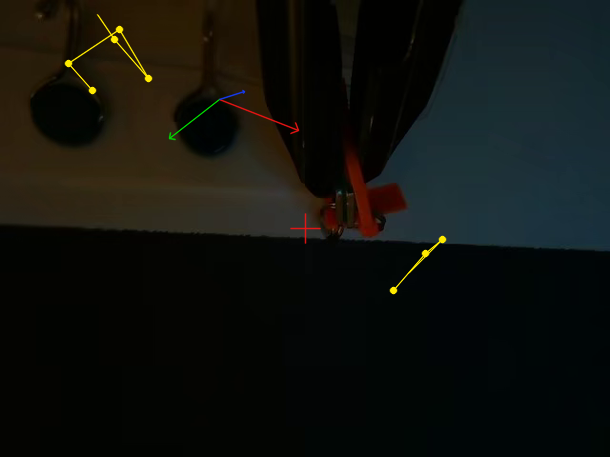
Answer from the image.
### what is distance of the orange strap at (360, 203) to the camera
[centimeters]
9.3cm.

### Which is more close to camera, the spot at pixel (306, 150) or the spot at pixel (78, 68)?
The spot at pixel (306, 150).

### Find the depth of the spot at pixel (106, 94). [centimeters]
14.0cm.

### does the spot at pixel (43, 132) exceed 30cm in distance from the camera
No.

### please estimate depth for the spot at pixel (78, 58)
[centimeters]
13.5cm.

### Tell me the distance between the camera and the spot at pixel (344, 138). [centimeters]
8.6cm.

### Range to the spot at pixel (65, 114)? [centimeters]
13.6cm.

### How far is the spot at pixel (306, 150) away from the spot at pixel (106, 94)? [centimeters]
10.0cm.

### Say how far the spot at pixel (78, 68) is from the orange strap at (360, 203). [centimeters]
11.8cm.

